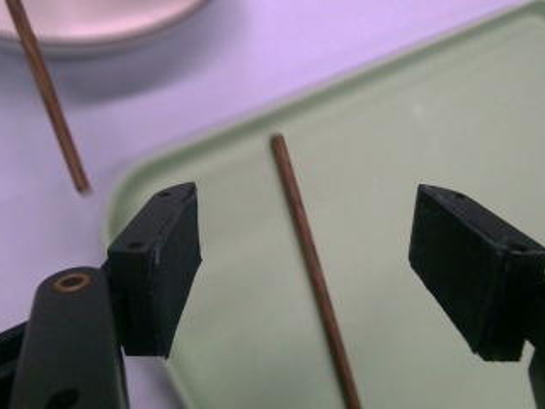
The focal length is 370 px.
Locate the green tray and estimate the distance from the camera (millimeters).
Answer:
[460, 128], 229 millimeters

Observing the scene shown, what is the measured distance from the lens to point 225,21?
211 millimetres

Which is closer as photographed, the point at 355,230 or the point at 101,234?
the point at 101,234

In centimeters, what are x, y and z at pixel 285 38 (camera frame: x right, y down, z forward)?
(0.8, -9.8, 21.8)

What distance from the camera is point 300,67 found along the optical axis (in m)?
0.21

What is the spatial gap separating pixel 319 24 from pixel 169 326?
211 mm

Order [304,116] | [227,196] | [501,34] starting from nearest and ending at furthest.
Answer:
[227,196], [304,116], [501,34]

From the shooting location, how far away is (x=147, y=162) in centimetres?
15.7

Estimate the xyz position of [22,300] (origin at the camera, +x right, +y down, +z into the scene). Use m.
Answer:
(-0.094, 0.036, 0.138)

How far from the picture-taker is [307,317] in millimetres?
163

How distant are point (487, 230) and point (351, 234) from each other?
0.11 metres

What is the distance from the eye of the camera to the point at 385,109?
0.711 ft

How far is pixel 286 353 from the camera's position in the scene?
15.5cm

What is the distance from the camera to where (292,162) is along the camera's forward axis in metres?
0.19

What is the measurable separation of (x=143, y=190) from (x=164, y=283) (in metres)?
0.09

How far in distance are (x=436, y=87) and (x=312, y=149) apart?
10.4cm

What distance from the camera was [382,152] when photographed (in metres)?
0.21

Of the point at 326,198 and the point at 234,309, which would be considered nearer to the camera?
the point at 234,309
